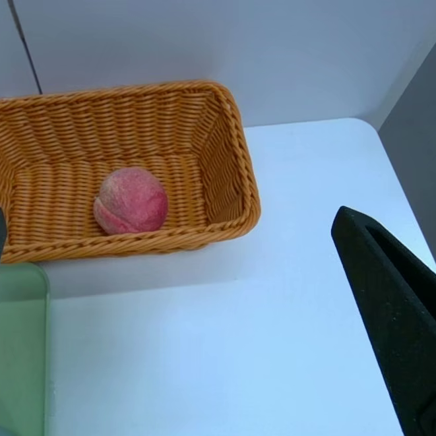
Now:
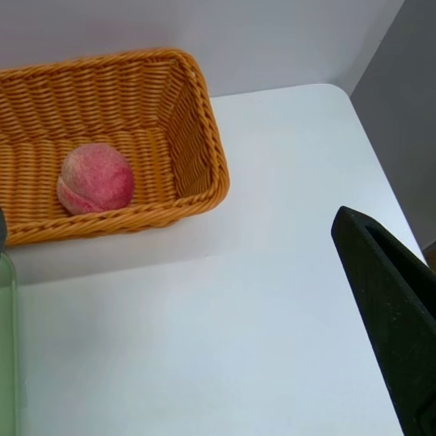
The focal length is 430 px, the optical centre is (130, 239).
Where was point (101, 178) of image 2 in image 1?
[138, 201]
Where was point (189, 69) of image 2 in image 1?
[225, 101]
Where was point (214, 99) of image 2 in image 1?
[246, 130]
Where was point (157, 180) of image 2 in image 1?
[188, 204]
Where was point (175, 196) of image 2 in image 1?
[205, 220]
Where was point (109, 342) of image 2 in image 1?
[137, 357]
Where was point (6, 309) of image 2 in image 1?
[40, 320]
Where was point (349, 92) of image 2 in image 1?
[378, 126]
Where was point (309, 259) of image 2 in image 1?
[334, 288]
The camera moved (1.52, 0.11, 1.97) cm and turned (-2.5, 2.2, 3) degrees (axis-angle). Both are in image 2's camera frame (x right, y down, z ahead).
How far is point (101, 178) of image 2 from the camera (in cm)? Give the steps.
Match in image 1: (138, 201)
Lens distortion: small
Without the rotation = (138, 201) rotated by (2.5, -2.2, -3) degrees = (119, 182)
Parallax in x = 119 - 101 = 18 px
Pixels from centre = 119 - 130 = -11 px
Depth = (focal length × move right - pixels from centre × move ahead) / parallax = (430 × 1.52 - (-11) × 1.97) / 18 = (653.6 - (-21.67)) / 18 = 675.27 / 18 = 37.5 cm
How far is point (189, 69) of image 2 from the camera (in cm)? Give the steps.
Match in image 1: (225, 101)
Lens distortion: small
Without the rotation = (225, 101) rotated by (2.5, -2.2, -3) degrees = (201, 77)
Parallax in x = 201 - 189 = 12 px
Pixels from centre = 201 - 130 = 71 px
Depth = (focal length × move right - pixels from centre × move ahead) / parallax = (430 × 1.52 - 71 × 1.97) / 12 = (653.6 - 139.87) / 12 = 513.73 / 12 = 42.8 cm
